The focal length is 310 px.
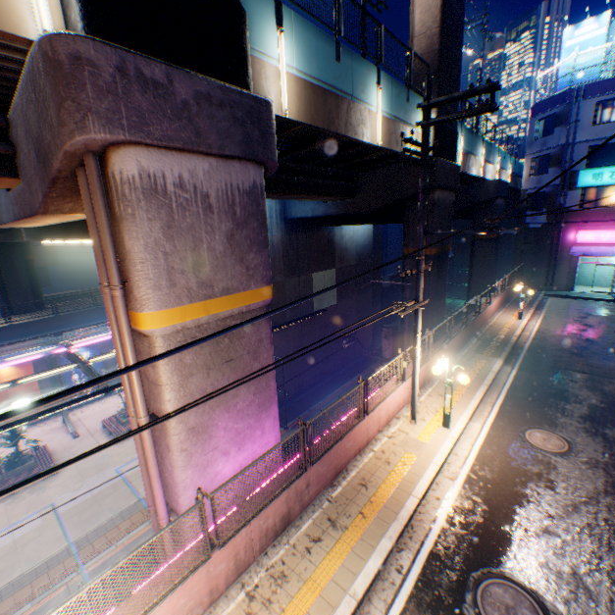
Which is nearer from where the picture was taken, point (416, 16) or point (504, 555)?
point (504, 555)

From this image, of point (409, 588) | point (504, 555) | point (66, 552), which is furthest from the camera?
point (66, 552)

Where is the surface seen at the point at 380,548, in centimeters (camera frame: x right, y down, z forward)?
(149, 497, 646)

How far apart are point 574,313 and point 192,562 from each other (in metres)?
26.5

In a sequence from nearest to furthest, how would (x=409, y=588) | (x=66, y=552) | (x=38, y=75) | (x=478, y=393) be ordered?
(x=38, y=75) → (x=409, y=588) → (x=478, y=393) → (x=66, y=552)

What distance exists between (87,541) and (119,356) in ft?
41.5

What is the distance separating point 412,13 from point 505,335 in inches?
663

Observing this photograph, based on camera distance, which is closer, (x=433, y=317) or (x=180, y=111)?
(x=180, y=111)

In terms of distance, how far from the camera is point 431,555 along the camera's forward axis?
6.49 metres

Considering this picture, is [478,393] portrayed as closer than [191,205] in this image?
No

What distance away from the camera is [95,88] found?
4604mm

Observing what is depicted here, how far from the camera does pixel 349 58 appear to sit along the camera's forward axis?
33.0 feet

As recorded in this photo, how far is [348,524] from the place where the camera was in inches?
276

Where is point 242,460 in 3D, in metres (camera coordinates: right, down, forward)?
(-1.64, 3.88, 7.95)

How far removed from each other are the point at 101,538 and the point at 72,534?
144cm

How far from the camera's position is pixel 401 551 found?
6574 mm

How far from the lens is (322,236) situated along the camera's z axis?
24119 mm

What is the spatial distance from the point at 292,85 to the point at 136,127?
517 centimetres

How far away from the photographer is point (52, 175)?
5.48m

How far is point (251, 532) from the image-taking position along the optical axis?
20.1ft

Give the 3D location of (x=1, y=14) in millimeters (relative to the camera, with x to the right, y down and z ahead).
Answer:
(-4248, -4070, 4354)

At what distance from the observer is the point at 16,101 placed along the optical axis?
599 centimetres

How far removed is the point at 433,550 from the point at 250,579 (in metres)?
3.77
